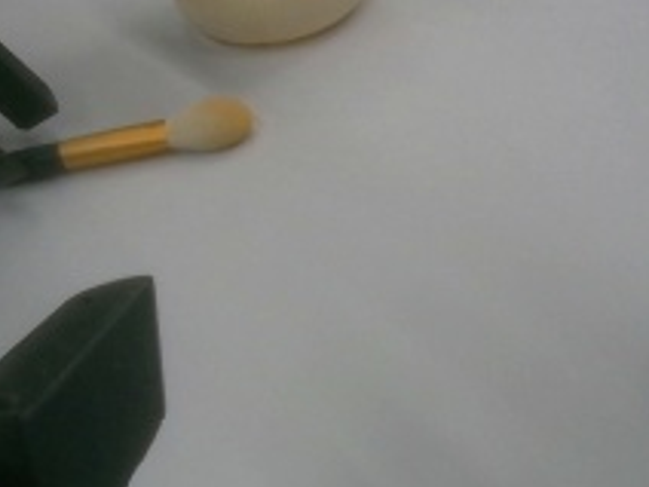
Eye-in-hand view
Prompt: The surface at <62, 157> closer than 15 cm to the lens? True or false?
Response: false

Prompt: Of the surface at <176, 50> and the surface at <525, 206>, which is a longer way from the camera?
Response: the surface at <176, 50>

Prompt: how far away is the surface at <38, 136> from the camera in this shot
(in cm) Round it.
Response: 31 cm

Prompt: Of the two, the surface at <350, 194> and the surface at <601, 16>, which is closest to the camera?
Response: the surface at <350, 194>

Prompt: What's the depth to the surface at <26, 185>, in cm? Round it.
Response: 29 cm

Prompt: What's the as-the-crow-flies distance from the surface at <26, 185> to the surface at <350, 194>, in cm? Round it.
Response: 14 cm

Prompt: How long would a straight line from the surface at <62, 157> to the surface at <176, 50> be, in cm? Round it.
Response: 10 cm

